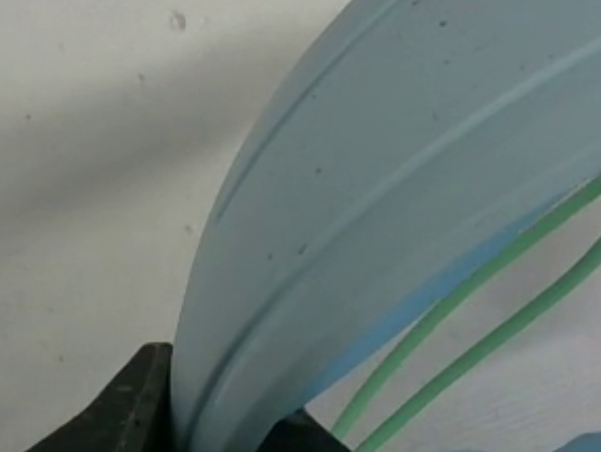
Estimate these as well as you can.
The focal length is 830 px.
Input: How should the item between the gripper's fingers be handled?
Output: Hold it gently but securely, so it neither slips nor gets crushed.
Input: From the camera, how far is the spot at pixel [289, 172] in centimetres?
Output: around 9.6 cm
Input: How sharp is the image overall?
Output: Somewhat soft and slightly blurry
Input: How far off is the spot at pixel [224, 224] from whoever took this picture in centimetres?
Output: around 10.7 cm
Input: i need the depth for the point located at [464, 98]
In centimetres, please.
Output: around 8.1 cm
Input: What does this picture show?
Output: A close-up of a curved, pale blue-grey item between dark gripper fingers, with two green cord-like strips beside it and a pale surface behind.
